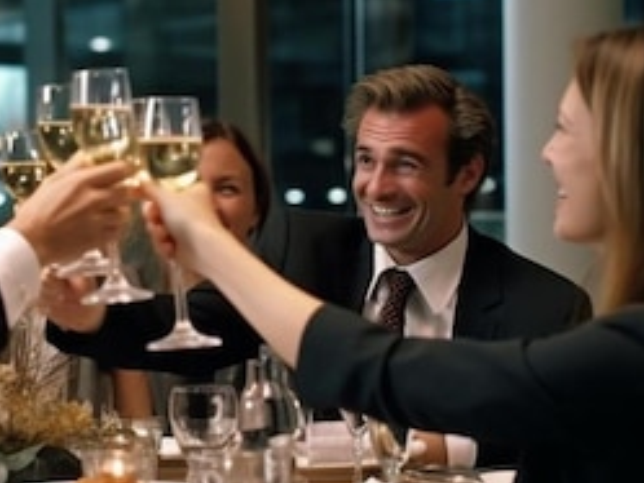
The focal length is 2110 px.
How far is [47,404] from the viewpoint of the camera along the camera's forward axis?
3201mm

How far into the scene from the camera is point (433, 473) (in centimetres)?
320

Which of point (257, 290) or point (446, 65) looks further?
point (446, 65)

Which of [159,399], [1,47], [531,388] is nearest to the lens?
[531,388]

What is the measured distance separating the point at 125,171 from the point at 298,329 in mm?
391

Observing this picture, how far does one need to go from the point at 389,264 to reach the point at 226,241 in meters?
1.53

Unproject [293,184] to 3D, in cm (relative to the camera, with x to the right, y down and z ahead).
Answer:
(-9, -18, 683)

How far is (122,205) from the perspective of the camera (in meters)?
2.70

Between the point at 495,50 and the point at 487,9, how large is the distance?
15 centimetres

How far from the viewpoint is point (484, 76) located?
22.1 feet

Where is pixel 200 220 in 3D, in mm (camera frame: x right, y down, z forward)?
(-145, -25, 2522)

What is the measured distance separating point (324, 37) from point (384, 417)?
4.59 metres

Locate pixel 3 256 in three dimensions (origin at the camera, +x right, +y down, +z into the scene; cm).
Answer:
(-40, 2, 265)

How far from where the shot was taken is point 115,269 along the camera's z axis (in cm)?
274

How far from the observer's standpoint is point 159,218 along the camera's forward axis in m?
2.58

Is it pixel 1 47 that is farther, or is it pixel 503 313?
pixel 1 47

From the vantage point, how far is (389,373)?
2.34 meters

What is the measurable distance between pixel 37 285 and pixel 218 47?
3825mm

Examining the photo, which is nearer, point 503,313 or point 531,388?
point 531,388

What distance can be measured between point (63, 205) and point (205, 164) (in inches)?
91.9

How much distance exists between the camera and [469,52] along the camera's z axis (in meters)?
6.77

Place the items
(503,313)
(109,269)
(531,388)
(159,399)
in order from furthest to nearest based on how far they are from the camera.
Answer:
1. (159,399)
2. (503,313)
3. (109,269)
4. (531,388)

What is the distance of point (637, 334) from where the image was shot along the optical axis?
225cm
